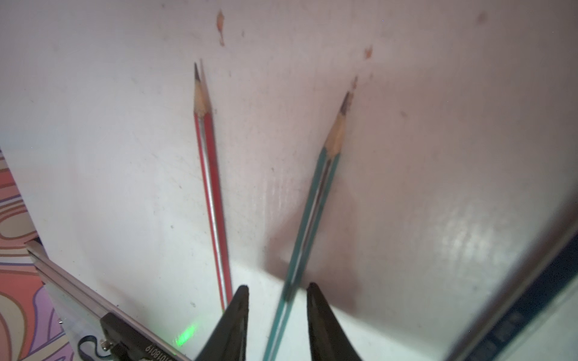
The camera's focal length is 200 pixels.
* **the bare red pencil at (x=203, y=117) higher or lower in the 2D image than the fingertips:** higher
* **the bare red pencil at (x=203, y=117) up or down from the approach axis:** up
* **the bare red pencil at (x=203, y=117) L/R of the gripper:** left
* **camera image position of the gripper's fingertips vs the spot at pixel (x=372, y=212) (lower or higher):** lower
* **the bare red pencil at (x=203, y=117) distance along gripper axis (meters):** 0.03
